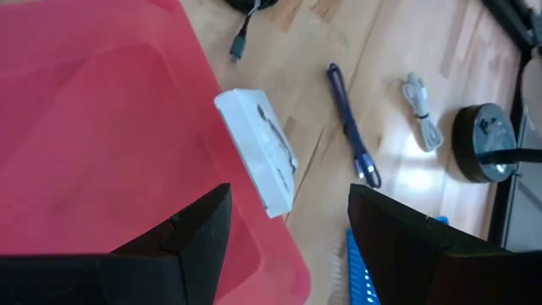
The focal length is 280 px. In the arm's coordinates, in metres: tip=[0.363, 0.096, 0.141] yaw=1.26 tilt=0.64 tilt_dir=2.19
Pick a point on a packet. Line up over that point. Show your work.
Packet: pixel (258, 152)
Where the gripper would land: (211, 192)
Offset right in the image ≈ 0.008 m
Offset up in the image ≈ 0.025 m
Image right, in the arm's axes = (cos(yaw), sin(yaw)) = (cos(1.26), sin(1.26)) = (0.306, 0.952)
Image up, in the arm's axes = (-sin(yaw), cos(yaw)) = (-0.952, 0.306)
Move = offset right * image right + offset up * image up = 0.008 * (0.306, 0.952) + 0.025 * (-0.952, 0.306) = (-0.021, 0.015) m
Goal = tip + move = (0.363, 0.096) + (-0.021, 0.015) = (0.342, 0.111) m
Length of the move = sqrt((-0.021)^2 + 0.015^2) = 0.026 m
Lined up already (within 0.02 m)? 0.026 >= 0.02, so no
